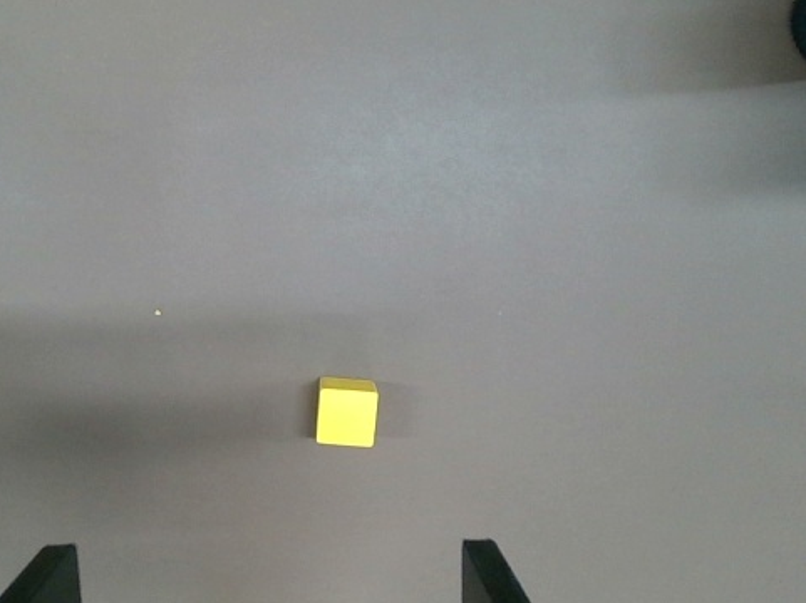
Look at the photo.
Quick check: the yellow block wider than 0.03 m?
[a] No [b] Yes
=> [b]
